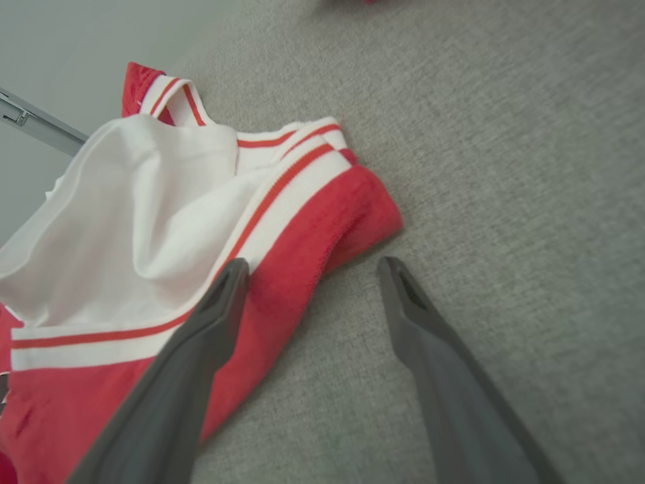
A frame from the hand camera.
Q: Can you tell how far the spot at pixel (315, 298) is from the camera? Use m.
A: ~0.109 m.
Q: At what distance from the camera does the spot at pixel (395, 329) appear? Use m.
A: ~0.085 m.
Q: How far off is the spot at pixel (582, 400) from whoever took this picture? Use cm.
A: ~6.9 cm.
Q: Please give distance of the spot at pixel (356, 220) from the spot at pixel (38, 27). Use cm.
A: ~71.8 cm.
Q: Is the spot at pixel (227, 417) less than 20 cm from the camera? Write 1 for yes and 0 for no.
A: 1
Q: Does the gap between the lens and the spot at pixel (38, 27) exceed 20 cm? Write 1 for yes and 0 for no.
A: 1
